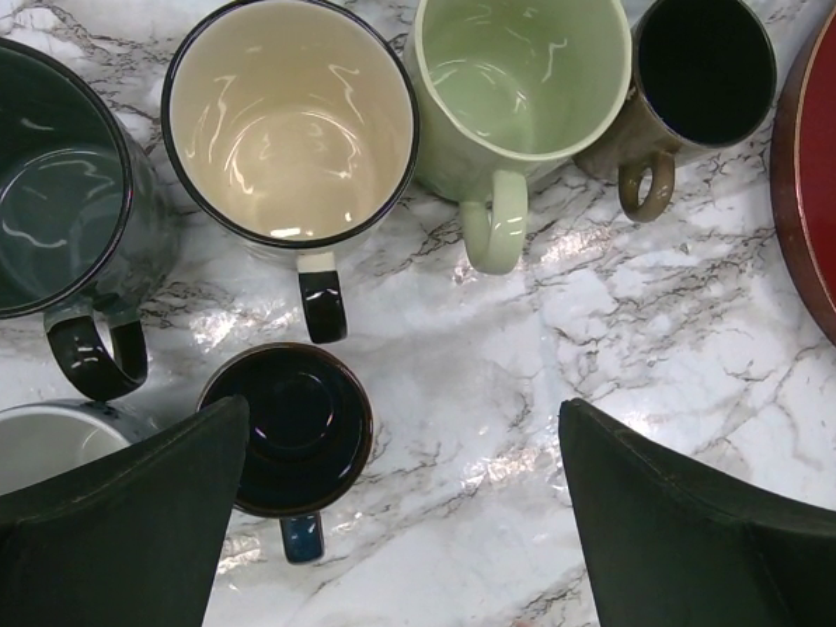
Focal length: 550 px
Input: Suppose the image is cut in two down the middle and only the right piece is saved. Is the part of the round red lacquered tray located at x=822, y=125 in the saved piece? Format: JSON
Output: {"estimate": "yes"}
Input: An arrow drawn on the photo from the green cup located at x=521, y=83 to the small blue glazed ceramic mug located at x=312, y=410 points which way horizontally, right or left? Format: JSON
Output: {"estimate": "left"}
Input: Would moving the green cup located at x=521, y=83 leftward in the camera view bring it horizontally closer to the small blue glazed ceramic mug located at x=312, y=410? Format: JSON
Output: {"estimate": "yes"}
